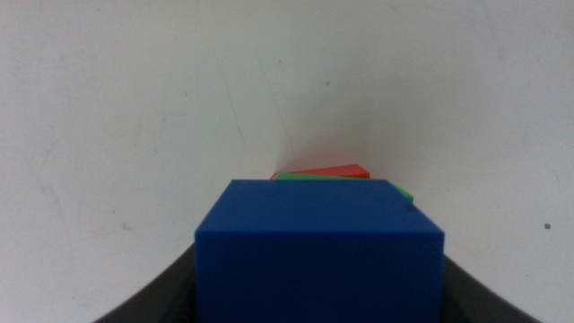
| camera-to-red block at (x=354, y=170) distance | 9.4 inches |
